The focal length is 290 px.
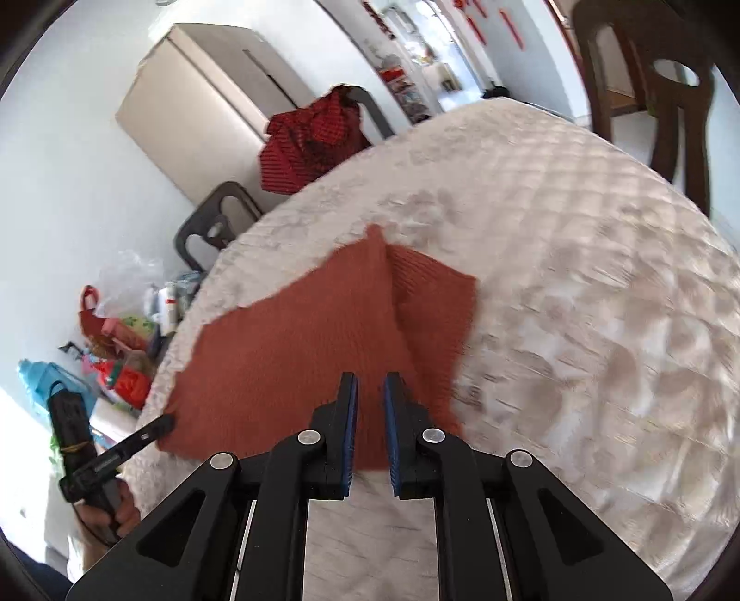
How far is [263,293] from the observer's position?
36.3 centimetres

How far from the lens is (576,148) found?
0.185 metres

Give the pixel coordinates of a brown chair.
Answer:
(666, 83)

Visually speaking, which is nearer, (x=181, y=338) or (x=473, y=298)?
(x=473, y=298)

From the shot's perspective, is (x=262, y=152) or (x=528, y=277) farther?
(x=262, y=152)

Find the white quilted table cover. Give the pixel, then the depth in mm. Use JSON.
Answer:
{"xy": [578, 278], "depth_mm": 127}

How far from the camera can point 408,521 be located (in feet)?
0.341

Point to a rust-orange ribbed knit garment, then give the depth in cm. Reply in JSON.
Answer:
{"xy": [301, 333], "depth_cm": 22.2}

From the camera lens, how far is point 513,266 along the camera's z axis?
161 mm

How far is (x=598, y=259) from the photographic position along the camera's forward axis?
123 mm

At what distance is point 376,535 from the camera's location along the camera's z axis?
10.6 centimetres

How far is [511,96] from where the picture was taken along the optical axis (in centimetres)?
218.0

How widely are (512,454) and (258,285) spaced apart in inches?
15.61

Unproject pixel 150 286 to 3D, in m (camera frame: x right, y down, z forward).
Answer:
(-0.601, -0.067, 0.619)

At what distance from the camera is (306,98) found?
1.332 m

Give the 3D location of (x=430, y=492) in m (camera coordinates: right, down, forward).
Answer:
(0.017, 0.049, 0.064)

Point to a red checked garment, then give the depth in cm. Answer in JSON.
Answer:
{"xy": [315, 134], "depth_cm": 73.5}

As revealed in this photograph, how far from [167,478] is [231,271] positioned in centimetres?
43.8

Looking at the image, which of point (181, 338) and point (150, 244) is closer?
point (181, 338)

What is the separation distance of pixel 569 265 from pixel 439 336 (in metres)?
0.091

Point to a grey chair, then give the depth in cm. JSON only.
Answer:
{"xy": [213, 222], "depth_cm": 88.9}
